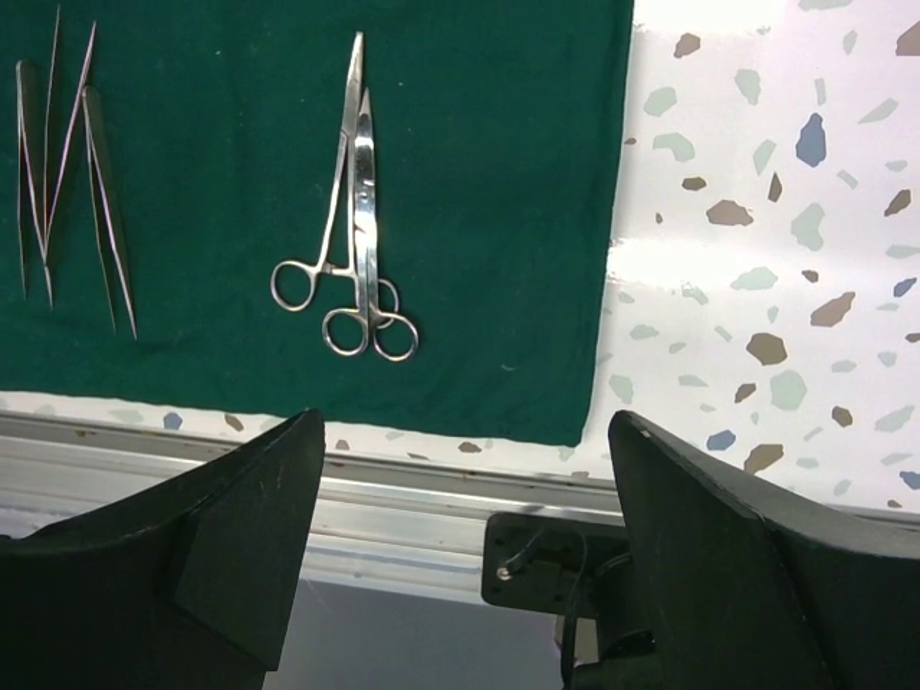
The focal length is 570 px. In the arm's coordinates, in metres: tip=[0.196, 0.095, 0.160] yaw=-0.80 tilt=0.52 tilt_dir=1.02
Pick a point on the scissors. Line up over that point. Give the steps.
Scissors: pixel (355, 132)
Going straight down, the gripper lands at: (511, 281)
Error right in the image ≈ -0.075 m
Error up in the image ≈ 0.072 m
Image right, in the arm's axes = (cos(yaw), sin(yaw)) = (cos(-0.80), sin(-0.80)) = (0.697, -0.717)
Image up, in the arm's axes = (-sin(yaw), cos(yaw)) = (0.717, 0.697)
Move = error right * image right + error up * image up = -0.075 * (0.697, -0.717) + 0.072 * (0.717, 0.697) = (-0.001, 0.104) m
New position = tip + move = (0.196, 0.095) + (-0.001, 0.104) = (0.195, 0.199) m
Distance to move = sqrt((-0.001)^2 + 0.104^2) = 0.104 m
Lined up before moving (within 0.02 m)? 0.104 >= 0.02, so no
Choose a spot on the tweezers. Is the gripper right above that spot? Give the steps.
Tweezers: pixel (107, 212)
Going straight down, the gripper lands at: (511, 281)
Error right in the image ≈ -0.216 m
Error up in the image ≈ 0.033 m
Image right, in the arm's axes = (cos(yaw), sin(yaw)) = (cos(-0.80), sin(-0.80)) = (0.697, -0.717)
Image up, in the arm's axes = (-sin(yaw), cos(yaw)) = (0.717, 0.697)
Move = error right * image right + error up * image up = -0.216 * (0.697, -0.717) + 0.033 * (0.717, 0.697) = (-0.127, 0.178) m
New position = tip + move = (0.196, 0.095) + (-0.127, 0.178) = (0.069, 0.273) m
Distance to move = sqrt((-0.127)^2 + 0.178^2) = 0.219 m
Lined up (within 0.02 m)? 0.219 >= 0.02, so no
